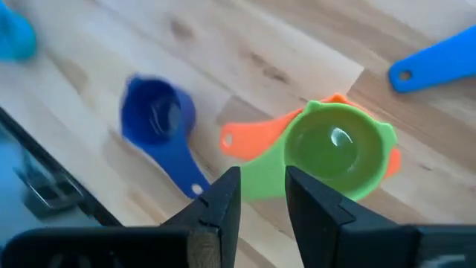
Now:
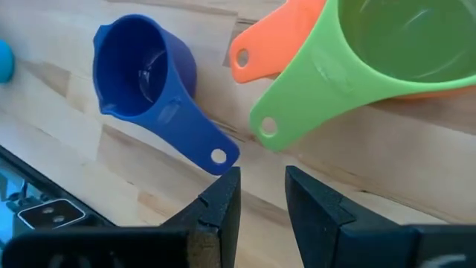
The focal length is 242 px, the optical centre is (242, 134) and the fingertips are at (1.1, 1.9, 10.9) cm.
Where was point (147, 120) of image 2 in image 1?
[154, 152]
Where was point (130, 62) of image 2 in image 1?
[147, 102]
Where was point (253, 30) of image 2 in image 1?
[240, 128]
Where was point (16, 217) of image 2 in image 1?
[29, 189]
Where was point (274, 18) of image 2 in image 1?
[255, 128]
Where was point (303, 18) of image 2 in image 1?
[271, 134]
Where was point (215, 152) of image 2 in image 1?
[195, 186]
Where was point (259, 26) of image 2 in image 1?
[245, 129]
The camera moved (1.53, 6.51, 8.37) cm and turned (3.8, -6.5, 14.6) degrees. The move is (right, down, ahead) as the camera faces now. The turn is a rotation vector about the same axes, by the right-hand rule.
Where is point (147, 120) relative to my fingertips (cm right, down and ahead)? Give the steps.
Same point in image 1: (154, 152)
Lens distortion: small
With the camera's turn undone = (154, 152) rotated by (-3.8, 6.5, -14.6) degrees = (192, 185)
Parallax in y = 185 − 120 = 65 px
Pixels from centre = 185 − 134 = 51 px
Depth = (focal length × move down − pixels from centre × move ahead) ÷ parallax = (242 × 6.51 − 51 × 8.37) ÷ 65 = (1575.42 − 426.87) ÷ 65 = 1148.55 ÷ 65 = 17.7 cm
Right of the camera = (x − centre x) × depth ÷ focal length = (147 − 242) × 17.7 ÷ 242 = -6.9 cm
Down from the camera = (y − centre y) × depth ÷ focal length = (120 − 134) × 17.7 ÷ 242 = -1.0 cm
From the fingertips = (right, down, depth) − fingertips = (-6.9, -1.0, 17.7) − (1.1, 1.9, 10.9) = (-8.0, -2.9, 6.8) cm
Between the fingers? no
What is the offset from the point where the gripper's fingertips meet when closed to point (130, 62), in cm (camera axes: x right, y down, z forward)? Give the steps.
Same point in image 1: (147, 102)
Lens distortion: small
With the camera's turn undone = (147, 102) rotated by (-3.8, 6.5, -14.6) degrees = (175, 139)
Parallax in y = 139 − 62 = 77 px
Pixels from centre = 139 − 134 = 5 px
Depth = (focal length × move down − pixels from centre × move ahead) ÷ parallax = (242 × 6.51 − 5 × 8.37) ÷ 77 = (1575.42 − 41.85) ÷ 77 = 1533.57 ÷ 77 = 19.9 cm
Right of the camera = (x − centre x) × depth ÷ focal length = (130 − 242) × 19.9 ÷ 242 = -9.2 cm
Down from the camera = (y − centre y) × depth ÷ focal length = (62 − 134) × 19.9 ÷ 242 = -5.9 cm
From the fingertips = (right, down, depth) − fingertips = (-9.2, -5.9, 19.9) − (1.1, 1.9, 10.9) = (-10.3, -7.8, 9.0) cm
Between the fingers? no
